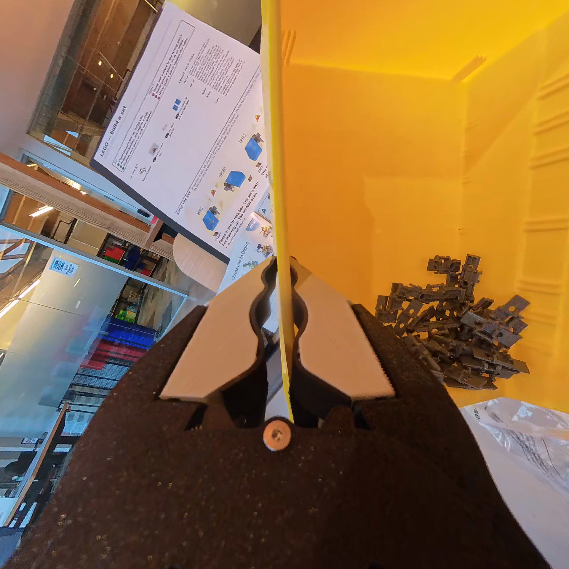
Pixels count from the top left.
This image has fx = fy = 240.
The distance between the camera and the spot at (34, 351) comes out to 3.72m.
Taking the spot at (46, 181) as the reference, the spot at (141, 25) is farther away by 1.52m.
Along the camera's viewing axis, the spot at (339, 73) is 0.18m out.
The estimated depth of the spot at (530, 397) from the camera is 0.19m.
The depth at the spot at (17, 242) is 3.12m.
